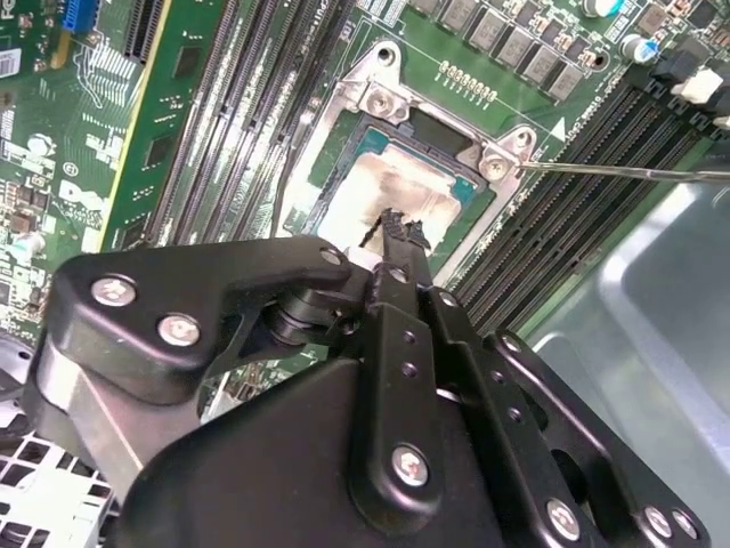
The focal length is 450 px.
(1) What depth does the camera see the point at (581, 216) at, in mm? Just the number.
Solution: 173
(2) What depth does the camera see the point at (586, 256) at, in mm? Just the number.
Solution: 185
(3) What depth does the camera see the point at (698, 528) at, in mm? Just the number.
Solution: 83
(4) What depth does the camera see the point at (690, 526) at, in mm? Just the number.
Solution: 82
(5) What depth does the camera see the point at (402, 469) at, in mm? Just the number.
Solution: 61
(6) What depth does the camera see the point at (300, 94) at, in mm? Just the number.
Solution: 148
